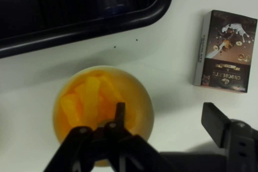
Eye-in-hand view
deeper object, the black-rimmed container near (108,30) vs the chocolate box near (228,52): chocolate box
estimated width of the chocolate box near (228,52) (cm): 5.2
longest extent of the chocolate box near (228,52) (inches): 3.0
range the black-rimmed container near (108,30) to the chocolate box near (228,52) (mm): 122
